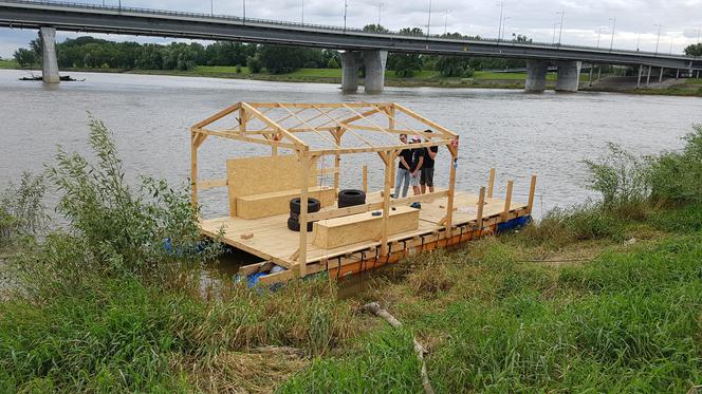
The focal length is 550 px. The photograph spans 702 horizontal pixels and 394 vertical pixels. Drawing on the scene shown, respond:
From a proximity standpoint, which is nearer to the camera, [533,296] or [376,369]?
[376,369]

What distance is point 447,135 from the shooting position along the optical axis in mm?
12711

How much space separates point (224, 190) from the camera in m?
18.5

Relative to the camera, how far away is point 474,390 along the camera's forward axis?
16.1 ft

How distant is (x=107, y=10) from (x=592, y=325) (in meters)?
51.8

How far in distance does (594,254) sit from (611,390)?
6834mm

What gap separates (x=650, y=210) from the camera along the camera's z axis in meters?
13.4

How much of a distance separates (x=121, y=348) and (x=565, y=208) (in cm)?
1488

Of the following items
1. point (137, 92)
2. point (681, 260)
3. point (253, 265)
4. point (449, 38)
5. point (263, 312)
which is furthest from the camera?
point (449, 38)

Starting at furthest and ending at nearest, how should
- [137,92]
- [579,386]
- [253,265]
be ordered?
[137,92] → [253,265] → [579,386]

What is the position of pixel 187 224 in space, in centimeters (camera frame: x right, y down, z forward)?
(-220, 37, 738)

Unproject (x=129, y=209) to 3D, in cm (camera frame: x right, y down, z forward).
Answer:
(-283, 16, 701)

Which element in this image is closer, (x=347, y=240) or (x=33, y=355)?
(x=33, y=355)

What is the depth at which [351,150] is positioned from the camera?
10.3 m

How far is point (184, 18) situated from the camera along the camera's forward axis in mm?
51000

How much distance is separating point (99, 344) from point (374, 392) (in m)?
2.76

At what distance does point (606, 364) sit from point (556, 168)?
21.0 meters

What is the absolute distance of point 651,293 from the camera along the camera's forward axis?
274 inches

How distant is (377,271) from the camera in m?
11.0

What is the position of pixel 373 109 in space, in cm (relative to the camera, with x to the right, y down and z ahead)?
(57, -219, 1370)

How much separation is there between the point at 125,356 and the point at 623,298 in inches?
218

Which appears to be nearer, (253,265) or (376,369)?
(376,369)

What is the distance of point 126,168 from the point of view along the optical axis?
20.9 m
